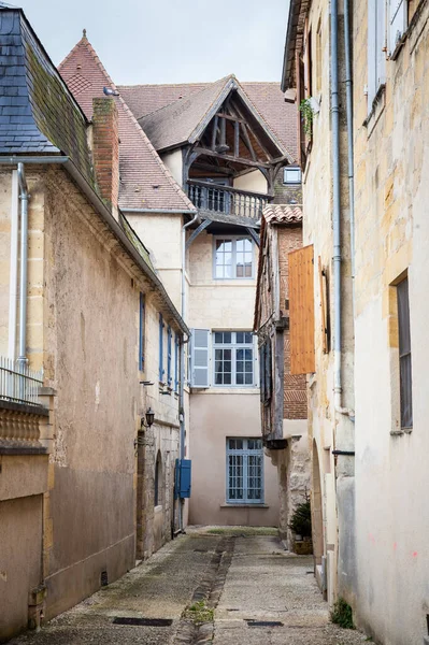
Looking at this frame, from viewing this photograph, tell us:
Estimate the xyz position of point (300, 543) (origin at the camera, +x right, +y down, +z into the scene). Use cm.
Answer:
(155, 398, 1742)

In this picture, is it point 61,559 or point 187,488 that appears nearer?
point 61,559

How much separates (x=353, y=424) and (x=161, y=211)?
1592cm

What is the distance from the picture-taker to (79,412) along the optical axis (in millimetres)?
11086

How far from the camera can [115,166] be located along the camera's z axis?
14.7 meters

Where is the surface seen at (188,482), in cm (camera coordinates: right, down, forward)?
(-62, 385, 2333)

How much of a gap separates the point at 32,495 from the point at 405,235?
431cm

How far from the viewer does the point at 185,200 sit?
25094 mm

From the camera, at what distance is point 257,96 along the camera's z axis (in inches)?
1254

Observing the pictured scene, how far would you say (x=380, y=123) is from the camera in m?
7.95

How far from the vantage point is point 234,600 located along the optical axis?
37.4 ft

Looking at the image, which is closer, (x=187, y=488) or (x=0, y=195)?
(x=0, y=195)

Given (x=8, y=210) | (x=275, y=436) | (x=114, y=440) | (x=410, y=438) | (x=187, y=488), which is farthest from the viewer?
(x=187, y=488)

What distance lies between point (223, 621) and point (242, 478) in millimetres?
17468

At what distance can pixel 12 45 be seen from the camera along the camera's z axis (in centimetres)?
997

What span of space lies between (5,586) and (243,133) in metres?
20.8

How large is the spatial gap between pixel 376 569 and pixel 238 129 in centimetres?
2041

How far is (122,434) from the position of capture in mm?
14336

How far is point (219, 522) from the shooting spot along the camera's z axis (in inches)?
1052

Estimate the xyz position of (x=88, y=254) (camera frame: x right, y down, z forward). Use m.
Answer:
(-1.51, -0.82, 11.63)

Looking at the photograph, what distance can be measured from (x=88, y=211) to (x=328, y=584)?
4.94m

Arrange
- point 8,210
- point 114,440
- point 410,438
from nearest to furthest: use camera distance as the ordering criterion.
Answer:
point 410,438 < point 8,210 < point 114,440

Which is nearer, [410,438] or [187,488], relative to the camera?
[410,438]
